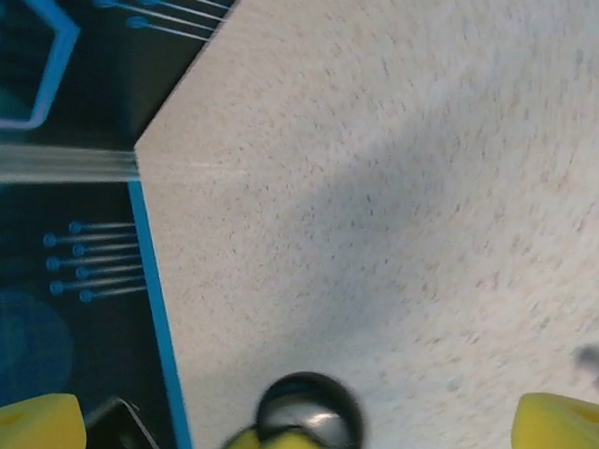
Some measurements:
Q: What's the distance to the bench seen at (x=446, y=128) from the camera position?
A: roughly 328 millimetres
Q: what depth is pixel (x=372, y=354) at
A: roughly 388 millimetres
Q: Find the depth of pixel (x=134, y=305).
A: roughly 751 millimetres
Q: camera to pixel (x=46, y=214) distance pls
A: roughly 719 millimetres
